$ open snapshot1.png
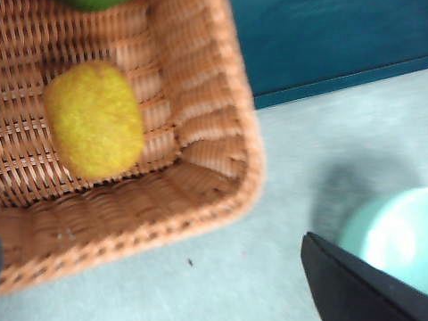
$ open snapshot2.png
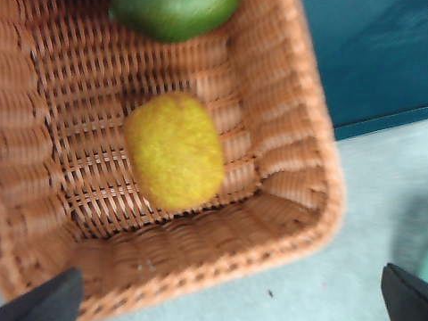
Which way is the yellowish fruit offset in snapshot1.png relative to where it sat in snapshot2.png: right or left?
left
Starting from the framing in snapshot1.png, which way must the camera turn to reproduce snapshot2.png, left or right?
left
